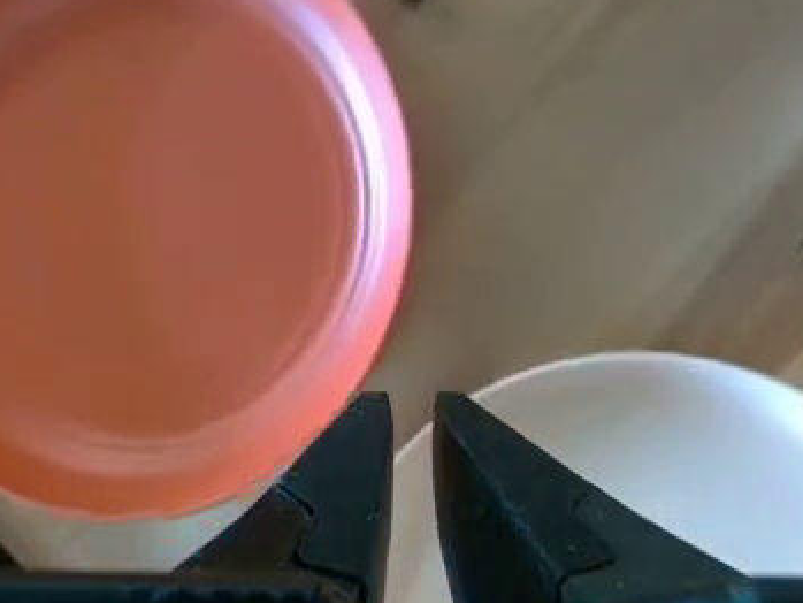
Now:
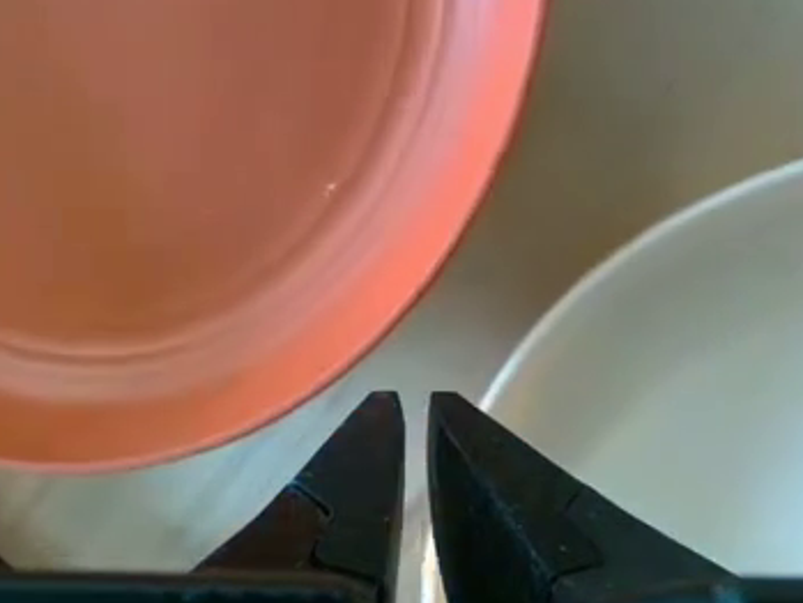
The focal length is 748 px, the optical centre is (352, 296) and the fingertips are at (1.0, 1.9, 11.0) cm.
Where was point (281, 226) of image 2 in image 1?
[259, 372]
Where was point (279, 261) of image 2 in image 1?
[256, 389]
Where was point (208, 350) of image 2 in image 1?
[204, 446]
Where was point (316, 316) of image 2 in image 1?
[275, 432]
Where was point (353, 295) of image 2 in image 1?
[298, 413]
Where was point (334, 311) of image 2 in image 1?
[286, 422]
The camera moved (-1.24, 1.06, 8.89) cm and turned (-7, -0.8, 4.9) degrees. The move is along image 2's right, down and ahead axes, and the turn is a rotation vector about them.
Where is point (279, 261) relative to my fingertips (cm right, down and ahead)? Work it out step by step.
In image 1: (256, 389)
Lens distortion: small
Without the rotation = (256, 389) rotated by (7, 0.8, -4.9) degrees = (272, 304)
Disparity in y = 304 − 261 = 43 px
Pixels from centre = 304 − 296 = 8 px
Depth = (focal length × move down − pixels from centre × move ahead) ÷ disparity = (748 × 1.06 − 8 × 8.89) ÷ 43 = (792.88 − 71.12) ÷ 43 = 721.76 ÷ 43 = 16.8 cm
Right of the camera = (x − centre x) × depth ÷ focal length = (279 − 352) × 16.8 ÷ 748 = -1.6 cm
Down from the camera = (y − centre y) × depth ÷ focal length = (261 − 296) × 16.8 ÷ 748 = -0.8 cm
From the fingertips = (right, down, depth) − fingertips = (-1.6, -0.8, 16.8) − (1.0, 1.9, 11.0) = (-2.6, -2.7, 5.8) cm
Is that point where the fingertips would close? no
